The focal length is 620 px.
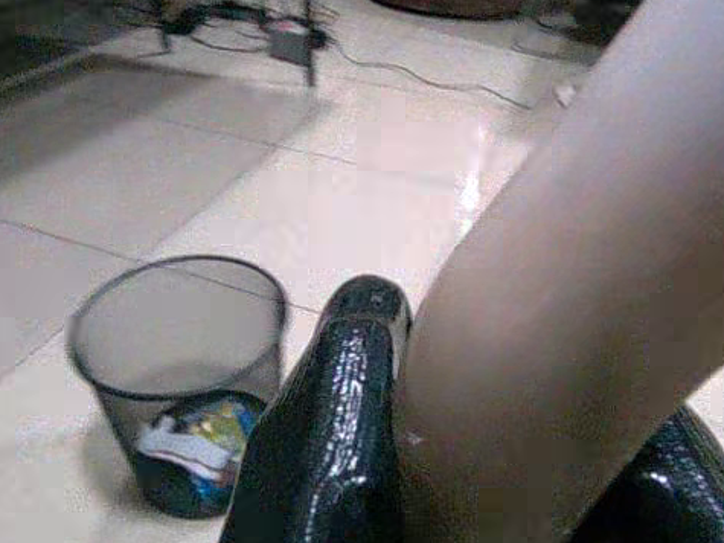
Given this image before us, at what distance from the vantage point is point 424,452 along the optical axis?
5.9 cm

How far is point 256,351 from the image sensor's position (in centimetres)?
79.6

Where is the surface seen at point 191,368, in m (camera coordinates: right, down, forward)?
(-0.221, 0.125, 0.824)

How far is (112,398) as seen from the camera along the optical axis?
664 millimetres

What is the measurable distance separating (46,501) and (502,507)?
83.8cm

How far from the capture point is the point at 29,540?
73.0cm

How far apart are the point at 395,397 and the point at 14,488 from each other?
858mm

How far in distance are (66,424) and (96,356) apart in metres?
0.196

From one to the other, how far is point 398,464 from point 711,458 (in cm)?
3.1

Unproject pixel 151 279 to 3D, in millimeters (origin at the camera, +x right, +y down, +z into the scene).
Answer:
(-244, 9, 735)

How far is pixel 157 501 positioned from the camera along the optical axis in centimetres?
73.3

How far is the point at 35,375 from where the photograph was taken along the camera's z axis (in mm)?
896

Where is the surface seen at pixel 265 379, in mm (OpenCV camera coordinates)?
(-104, 117, 689)

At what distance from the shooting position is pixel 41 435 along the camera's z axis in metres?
0.826

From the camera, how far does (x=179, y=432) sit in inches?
26.72

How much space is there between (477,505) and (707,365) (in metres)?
0.029

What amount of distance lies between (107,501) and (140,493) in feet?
0.123

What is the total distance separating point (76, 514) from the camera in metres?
0.750
